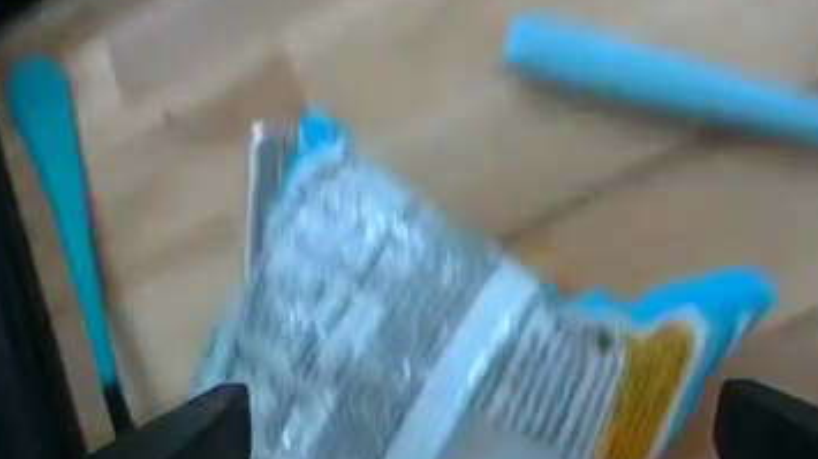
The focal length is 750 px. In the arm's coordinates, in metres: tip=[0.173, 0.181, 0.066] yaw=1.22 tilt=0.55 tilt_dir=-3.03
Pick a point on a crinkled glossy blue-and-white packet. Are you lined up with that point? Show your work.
Crinkled glossy blue-and-white packet: at (473, 400)
Spot straight below the gripper: (513, 407)
Gap right in the picture ≈ -0.007 m
Gap up in the picture ≈ 0.002 m
Picture right, in the arm's axes = (cos(yaw), sin(yaw)) = (cos(1.22), sin(1.22)) = (0.344, 0.939)
Picture up, in the arm's axes = (-sin(yaw), cos(yaw)) = (-0.939, 0.344)
Move = gap right × picture right + gap up × picture up = -0.007 × (0.344, 0.939) + 0.002 × (-0.939, 0.344) = (-0.004, -0.006) m
New position = tip + move = (0.173, 0.181) + (-0.004, -0.006) = (0.169, 0.175) m
Distance to move = √((-0.004)² + (-0.006)²) = 0.007 m
Lined up (within 0.02 m)? 0.007 < 0.02, so yes
